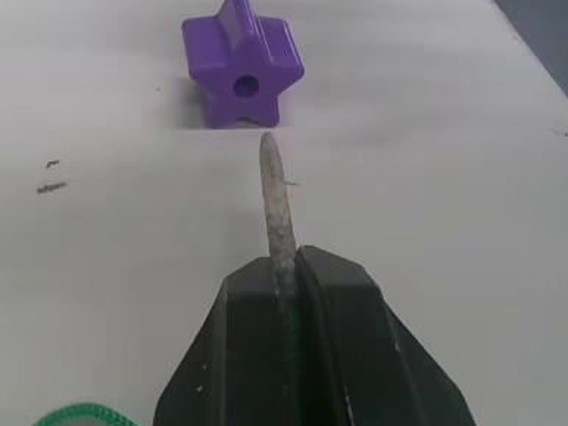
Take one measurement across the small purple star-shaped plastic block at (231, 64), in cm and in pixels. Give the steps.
Real size: about 3.2 cm
Opposite edges: (194, 79), (293, 42)
Size in pixels = sqrt((293 - 194)^2 + (79 - 42)^2) = 106 px
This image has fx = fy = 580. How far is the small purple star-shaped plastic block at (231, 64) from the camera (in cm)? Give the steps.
Depth = focal length * real size / size in pixels = 580 * 3.2 / 106 = 17.5 cm
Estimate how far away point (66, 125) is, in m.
0.17
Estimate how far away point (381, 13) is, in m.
0.24
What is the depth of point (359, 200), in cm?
15.4
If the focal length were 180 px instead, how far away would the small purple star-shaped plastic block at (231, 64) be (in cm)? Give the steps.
Depth = focal length * real size / size in pixels = 180 * 3.2 / 106 = 5.4 cm
